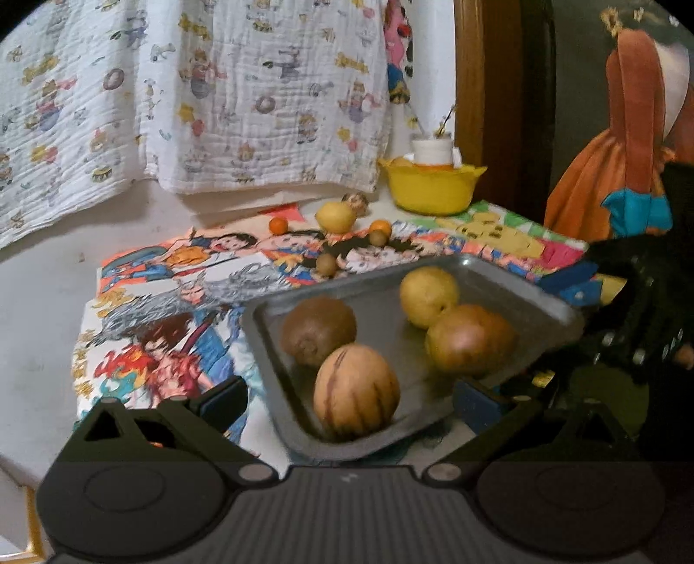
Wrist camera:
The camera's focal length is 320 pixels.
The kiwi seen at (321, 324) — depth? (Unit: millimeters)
224 mm.
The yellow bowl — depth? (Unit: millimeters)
568 mm.
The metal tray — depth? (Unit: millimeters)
290 mm.
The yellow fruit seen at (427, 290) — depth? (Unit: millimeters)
259 mm.
